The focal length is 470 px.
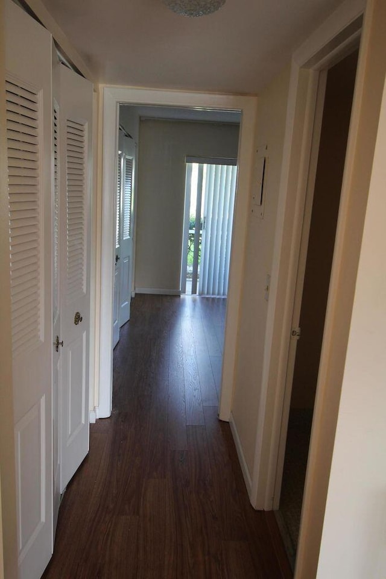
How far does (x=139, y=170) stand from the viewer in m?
6.69

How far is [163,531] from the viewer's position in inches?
88.8

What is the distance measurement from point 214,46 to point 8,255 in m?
1.37

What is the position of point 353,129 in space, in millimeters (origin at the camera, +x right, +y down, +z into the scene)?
(477, -476, 1389)

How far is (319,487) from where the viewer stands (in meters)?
1.53

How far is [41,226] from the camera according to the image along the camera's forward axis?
5.57 feet

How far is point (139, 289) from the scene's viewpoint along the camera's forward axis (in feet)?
23.0

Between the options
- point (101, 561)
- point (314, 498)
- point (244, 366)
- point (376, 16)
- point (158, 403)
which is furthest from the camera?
point (158, 403)

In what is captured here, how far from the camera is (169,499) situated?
2.50 metres

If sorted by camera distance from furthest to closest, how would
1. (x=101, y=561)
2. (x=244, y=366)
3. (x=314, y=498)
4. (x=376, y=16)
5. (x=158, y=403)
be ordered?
1. (x=158, y=403)
2. (x=244, y=366)
3. (x=101, y=561)
4. (x=314, y=498)
5. (x=376, y=16)

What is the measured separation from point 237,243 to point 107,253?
0.87 meters

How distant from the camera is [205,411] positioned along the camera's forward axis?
3.50m

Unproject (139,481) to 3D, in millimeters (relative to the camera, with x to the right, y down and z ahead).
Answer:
(-303, 1079, 2623)

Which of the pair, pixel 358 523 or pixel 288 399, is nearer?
pixel 358 523

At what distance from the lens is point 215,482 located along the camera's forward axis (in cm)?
265

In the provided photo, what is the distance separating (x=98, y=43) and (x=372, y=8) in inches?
50.1

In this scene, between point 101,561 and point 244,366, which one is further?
point 244,366

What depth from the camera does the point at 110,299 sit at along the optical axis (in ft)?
10.5

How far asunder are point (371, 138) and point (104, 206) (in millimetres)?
2054

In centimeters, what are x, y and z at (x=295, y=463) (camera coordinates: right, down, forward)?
(63, 106, 285)

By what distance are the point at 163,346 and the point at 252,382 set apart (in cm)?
220

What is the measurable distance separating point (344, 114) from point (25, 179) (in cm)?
235

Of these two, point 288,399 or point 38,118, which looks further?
point 288,399
